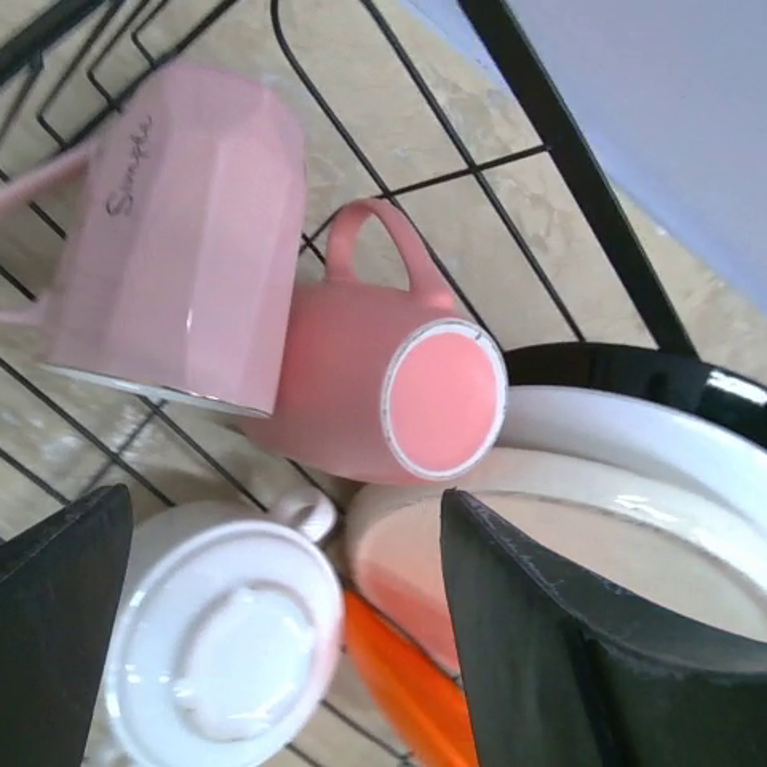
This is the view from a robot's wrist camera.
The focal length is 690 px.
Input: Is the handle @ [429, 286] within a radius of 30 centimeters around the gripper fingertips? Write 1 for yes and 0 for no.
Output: 1
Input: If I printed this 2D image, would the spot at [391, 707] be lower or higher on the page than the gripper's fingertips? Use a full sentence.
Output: In the 2D image, the spot at [391, 707] appears lower than the gripper's fingertips.
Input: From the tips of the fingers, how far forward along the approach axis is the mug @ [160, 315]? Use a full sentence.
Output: Counting only the direction the gripper points, the mug @ [160, 315] is ahead of the jaw tips by 7.4 centimeters.
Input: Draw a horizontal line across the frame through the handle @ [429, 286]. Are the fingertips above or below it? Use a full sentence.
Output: The fingertips appear below the handle @ [429, 286] in the frame.
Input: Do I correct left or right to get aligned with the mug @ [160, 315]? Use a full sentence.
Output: To grasp the mug @ [160, 315], the jaws have to slide left.
